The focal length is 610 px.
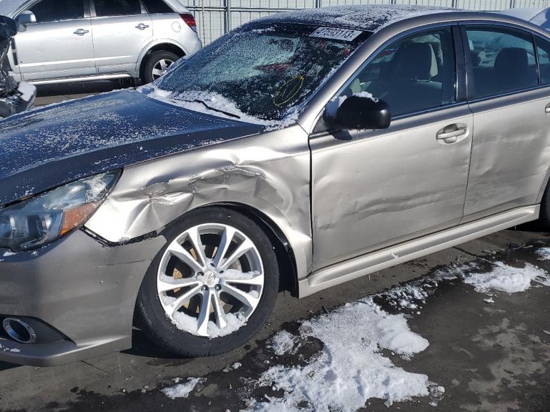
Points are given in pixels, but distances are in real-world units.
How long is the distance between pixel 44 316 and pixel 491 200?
271cm

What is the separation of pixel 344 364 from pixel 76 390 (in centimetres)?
124

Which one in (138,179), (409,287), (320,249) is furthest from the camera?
(409,287)

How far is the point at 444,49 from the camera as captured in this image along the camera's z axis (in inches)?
145

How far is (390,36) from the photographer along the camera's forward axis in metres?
3.42

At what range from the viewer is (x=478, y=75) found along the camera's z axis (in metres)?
3.74

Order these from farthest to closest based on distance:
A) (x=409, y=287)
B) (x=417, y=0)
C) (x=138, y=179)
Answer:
(x=417, y=0) > (x=409, y=287) > (x=138, y=179)

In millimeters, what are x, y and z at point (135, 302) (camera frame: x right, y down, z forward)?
(-605, 418, 2729)

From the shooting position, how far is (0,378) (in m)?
2.96

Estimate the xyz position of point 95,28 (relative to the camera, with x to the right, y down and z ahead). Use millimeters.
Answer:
(-2738, -2723, 9470)

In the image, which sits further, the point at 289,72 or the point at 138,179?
the point at 289,72

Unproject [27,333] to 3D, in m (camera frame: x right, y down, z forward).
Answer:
(-1.03, 0.53, 2.65)

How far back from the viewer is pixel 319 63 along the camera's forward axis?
3.35m

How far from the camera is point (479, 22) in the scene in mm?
3847

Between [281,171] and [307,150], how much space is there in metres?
0.18

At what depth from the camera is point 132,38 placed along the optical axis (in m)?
9.69

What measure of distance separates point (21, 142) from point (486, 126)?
2610mm

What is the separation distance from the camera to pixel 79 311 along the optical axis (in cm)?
262

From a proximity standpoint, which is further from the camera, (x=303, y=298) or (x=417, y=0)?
(x=417, y=0)

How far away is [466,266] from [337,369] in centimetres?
156

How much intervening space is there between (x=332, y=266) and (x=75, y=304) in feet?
4.28

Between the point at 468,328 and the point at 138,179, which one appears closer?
the point at 138,179

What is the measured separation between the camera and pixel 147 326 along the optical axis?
2.80 meters
